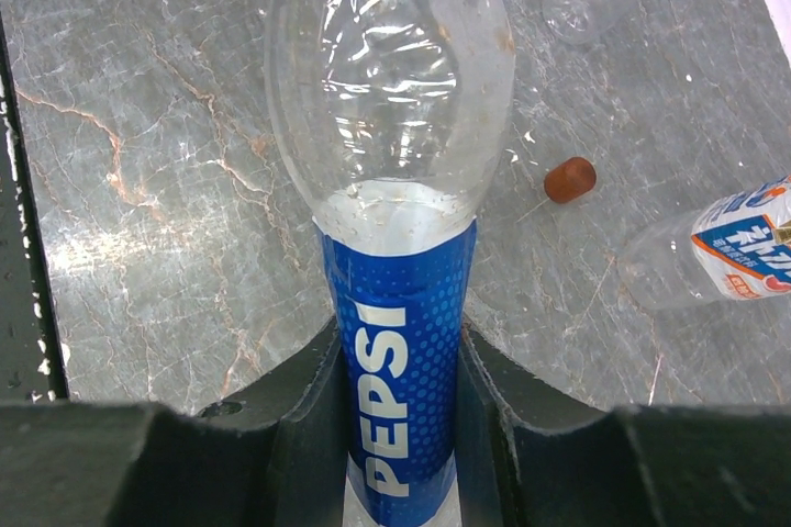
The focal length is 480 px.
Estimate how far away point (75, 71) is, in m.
0.302
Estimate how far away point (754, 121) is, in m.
0.474
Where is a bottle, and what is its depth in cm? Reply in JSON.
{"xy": [779, 240], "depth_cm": 26.5}
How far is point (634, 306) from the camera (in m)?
0.388
